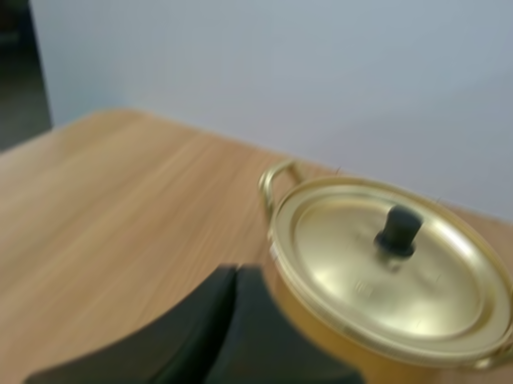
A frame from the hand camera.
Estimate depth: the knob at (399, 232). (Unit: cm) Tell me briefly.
Roughly 23.0 centimeters from the viewpoint.
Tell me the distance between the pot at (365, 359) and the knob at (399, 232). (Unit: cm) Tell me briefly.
Around 8.1 centimeters.
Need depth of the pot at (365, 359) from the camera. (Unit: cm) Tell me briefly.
Somewhere near 20.2 centimeters.
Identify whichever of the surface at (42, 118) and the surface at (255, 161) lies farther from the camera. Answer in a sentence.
The surface at (42, 118) is further away.
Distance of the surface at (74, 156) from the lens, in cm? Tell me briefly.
39.8 centimeters from the camera.
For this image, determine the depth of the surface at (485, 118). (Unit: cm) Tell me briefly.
Maybe 40.0 centimeters.
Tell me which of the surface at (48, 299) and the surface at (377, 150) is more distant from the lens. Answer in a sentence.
The surface at (377, 150), it's more distant.
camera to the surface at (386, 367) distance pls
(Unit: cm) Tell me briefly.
20.4 centimeters.
